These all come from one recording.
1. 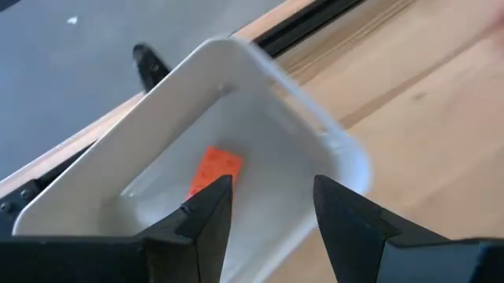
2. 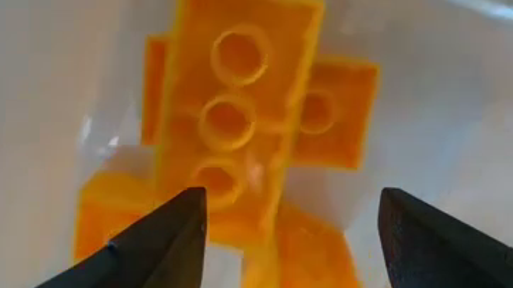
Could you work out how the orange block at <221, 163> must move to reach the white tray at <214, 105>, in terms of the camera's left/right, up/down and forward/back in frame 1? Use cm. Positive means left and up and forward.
[+0.9, +5.3, +1.6]

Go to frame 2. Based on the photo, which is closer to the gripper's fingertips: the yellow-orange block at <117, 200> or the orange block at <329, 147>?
orange block

